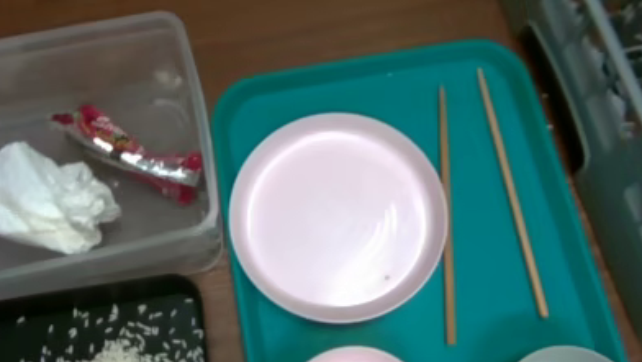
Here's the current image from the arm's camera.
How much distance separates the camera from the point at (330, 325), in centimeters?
Approx. 44.1cm
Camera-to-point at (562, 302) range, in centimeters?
Approx. 45.7cm
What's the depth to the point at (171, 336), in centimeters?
Approx. 43.4cm
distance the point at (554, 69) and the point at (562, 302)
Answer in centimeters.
Approx. 21.0cm
